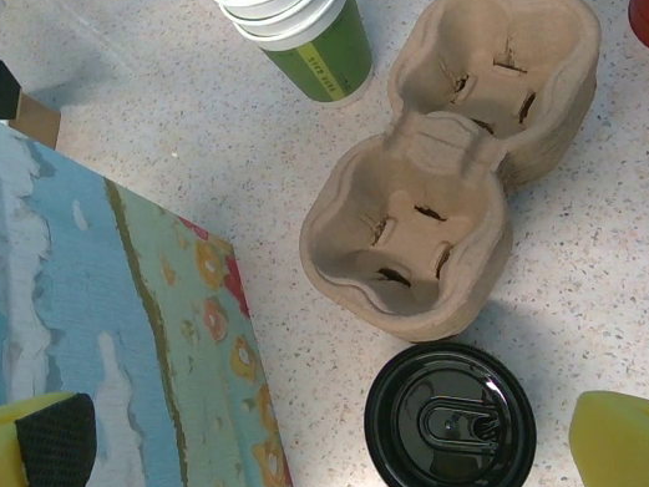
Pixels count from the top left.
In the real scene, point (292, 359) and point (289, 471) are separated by 8 cm, point to point.
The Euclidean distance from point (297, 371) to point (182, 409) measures 12 cm.
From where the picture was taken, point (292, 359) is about 37 cm away.
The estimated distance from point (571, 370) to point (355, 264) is 15 cm.
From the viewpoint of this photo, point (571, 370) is 30 cm away.
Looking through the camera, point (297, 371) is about 36 cm away.
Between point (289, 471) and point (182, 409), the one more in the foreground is point (182, 409).
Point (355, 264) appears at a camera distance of 30 cm.
